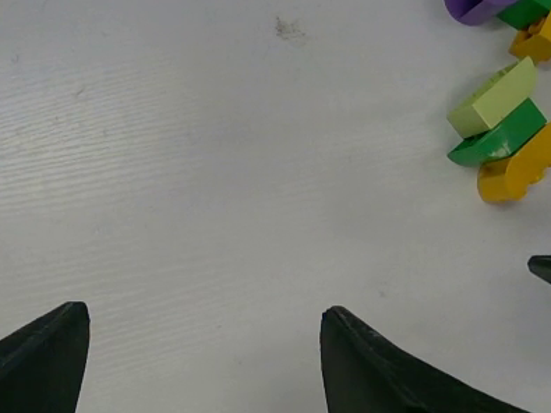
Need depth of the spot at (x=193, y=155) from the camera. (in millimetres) 335 millimetres or so.
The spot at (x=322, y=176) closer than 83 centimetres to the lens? Yes
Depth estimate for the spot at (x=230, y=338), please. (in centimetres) The depth is 33.2 centimetres.
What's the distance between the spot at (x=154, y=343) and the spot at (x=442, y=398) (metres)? I get 0.264 metres.
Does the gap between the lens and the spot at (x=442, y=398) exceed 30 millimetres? Yes
